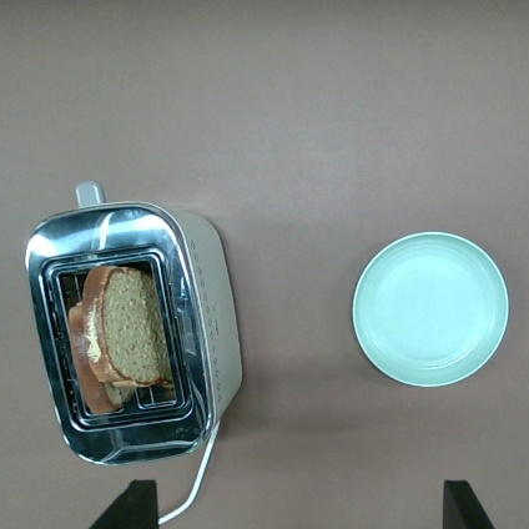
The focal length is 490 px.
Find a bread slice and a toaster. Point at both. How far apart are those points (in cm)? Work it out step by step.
Bread slice: pixel (124, 331), depth ≈ 42.0 cm
Toaster: pixel (169, 418), depth ≈ 46.6 cm
Gap across the image ≈ 9.0 cm
Depth gap = 46.6 − 42.0 = 4.6 cm
Total distance = √(gap across the image² + depth gap²) = √(9.0² + 4.6²) = 10.1 cm
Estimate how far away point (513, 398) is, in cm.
65.5
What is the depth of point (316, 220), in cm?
62.3
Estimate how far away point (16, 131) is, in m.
0.605
